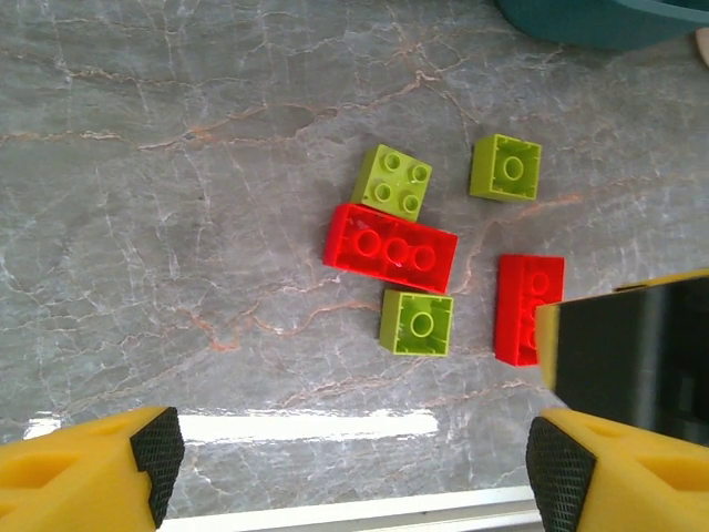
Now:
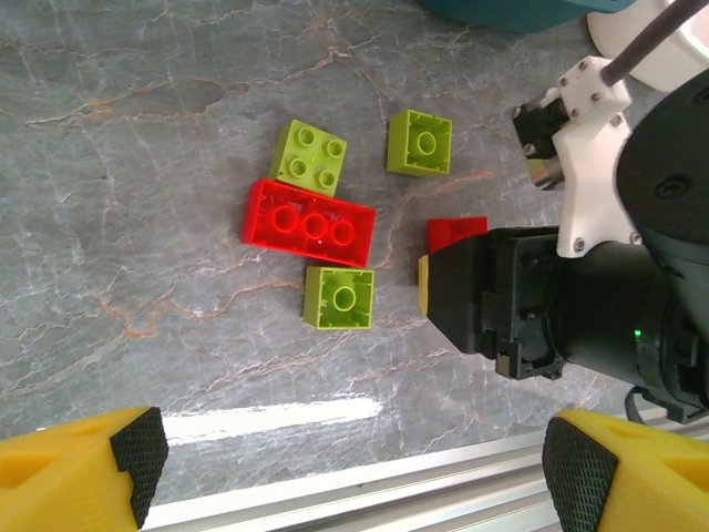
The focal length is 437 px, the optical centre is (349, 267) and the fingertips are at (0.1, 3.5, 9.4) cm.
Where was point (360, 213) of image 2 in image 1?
[442, 239]
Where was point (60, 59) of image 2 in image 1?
[170, 89]
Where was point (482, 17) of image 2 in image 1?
[578, 36]
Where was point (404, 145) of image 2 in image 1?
[490, 170]
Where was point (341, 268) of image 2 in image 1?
[420, 294]
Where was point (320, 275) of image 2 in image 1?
[399, 300]
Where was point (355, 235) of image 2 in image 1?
[435, 261]
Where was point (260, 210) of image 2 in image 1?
[345, 233]
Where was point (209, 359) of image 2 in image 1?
[286, 376]
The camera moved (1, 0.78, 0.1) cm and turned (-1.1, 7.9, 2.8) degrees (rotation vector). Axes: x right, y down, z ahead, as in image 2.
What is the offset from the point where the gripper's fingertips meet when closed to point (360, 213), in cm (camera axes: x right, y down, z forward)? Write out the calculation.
Match in image 1: (442, 239)
Lens distortion: small
Without the rotation = (442, 239) rotated by (1.1, -7.9, -2.8) degrees = (379, 228)
Disparity in x = 379 − 360 = 19 px
Pixels from centre = 379 − 349 = 30 px
Depth = (focal length × move right − pixels from centre × move ahead) / disparity = (437 × 1 − 30 × 0.1) / 19 = (437 − 3) / 19 = 434 / 19 = 22.8 cm
Right of the camera = (x − centre x) × depth / focal length = (360 − 349) × 22.8 / 437 = 0.6 cm
Down from the camera = (y − centre y) × depth / focal length = (213 − 267) × 22.8 / 437 = -2.8 cm
From the fingertips = (right, down, depth) − fingertips = (0.6, -2.8, 22.8) − (0.1, 3.5, 9.4) = (0.5, -6.3, 13.4) cm
Between the fingers? no
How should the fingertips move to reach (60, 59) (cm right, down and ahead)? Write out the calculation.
Match in image 1: (170, 89)
Lens distortion: small, but the parallax is too slight for a reliable depth
Estimated depth ≈ 18.3 cm
Right of the camera = (x − centre x) × depth / focal length = (60 − 349) × 18.3 / 437 = -12.1 cm
Down from the camera = (y − centre y) × depth / focal length = (59 − 267) × 18.3 / 437 = -8.7 cm
From the fingertips = (right, down, depth) − fingertips = (-12.1, -8.7, 18.3) − (0.1, 3.5, 9.4) = (-12.2, -12.2, 8.9) cm
Between the fingers? no
